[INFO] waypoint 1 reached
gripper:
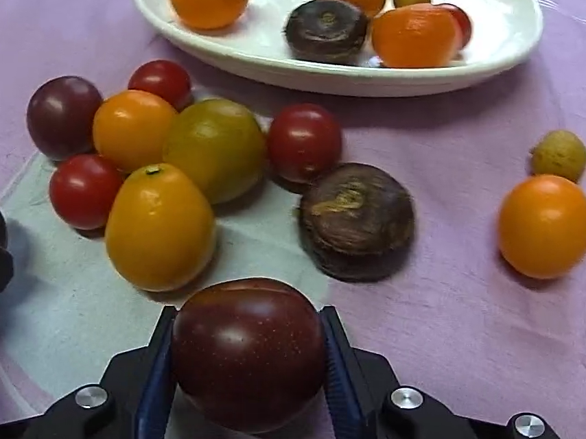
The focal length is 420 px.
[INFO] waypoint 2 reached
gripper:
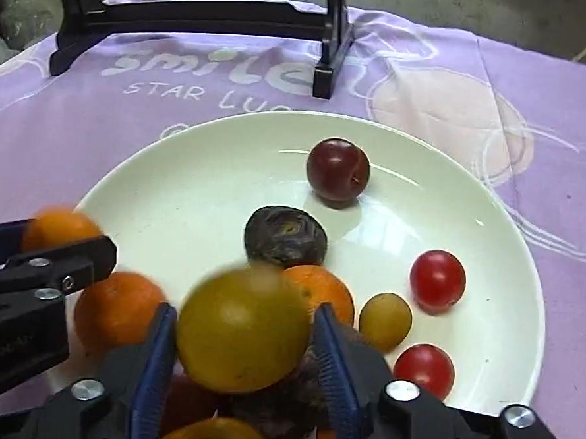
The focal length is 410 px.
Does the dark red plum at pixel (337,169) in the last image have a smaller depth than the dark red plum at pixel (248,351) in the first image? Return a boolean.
False
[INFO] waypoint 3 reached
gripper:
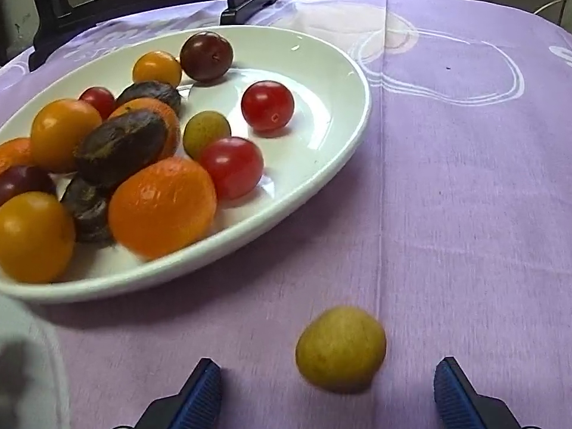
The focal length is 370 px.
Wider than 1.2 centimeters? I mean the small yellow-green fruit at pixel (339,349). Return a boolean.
True
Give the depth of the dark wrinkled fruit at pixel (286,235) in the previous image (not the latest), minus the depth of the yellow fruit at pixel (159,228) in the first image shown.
8.2 centimeters
